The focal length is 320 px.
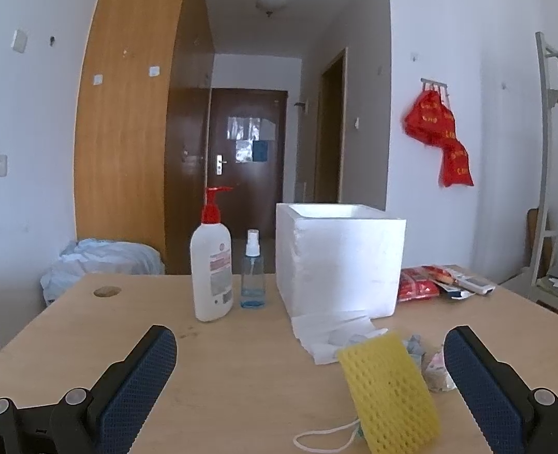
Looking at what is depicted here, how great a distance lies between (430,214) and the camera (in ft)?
5.930

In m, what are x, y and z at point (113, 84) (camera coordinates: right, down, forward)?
(-0.973, -0.816, 1.526)

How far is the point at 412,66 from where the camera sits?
1.630 metres

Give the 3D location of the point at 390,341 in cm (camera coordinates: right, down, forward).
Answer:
(9.5, 9.9, 25.1)

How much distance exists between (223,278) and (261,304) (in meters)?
0.089

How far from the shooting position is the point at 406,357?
243mm

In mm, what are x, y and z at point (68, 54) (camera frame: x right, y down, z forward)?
(-1173, -933, 1261)

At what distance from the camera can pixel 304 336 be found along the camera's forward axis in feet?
1.358

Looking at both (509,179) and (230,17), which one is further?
(230,17)

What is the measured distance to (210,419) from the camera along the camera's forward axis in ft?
0.849

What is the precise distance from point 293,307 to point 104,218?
5.295 ft

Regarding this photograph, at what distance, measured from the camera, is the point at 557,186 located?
178.4cm

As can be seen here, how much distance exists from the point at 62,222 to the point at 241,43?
3102mm

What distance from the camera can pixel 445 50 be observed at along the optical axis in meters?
1.629

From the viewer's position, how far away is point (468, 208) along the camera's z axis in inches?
72.48

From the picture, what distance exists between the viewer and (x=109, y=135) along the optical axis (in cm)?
158.3

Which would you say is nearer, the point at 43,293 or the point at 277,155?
the point at 43,293

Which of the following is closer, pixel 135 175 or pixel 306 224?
pixel 306 224

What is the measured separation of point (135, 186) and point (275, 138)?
9.109 feet

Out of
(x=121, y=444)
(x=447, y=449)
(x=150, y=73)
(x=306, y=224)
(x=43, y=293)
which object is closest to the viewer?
(x=121, y=444)

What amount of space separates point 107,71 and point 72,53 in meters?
0.260

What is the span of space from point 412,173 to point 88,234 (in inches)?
77.56

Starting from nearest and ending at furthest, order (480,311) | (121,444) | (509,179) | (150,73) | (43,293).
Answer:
1. (121,444)
2. (480,311)
3. (43,293)
4. (150,73)
5. (509,179)
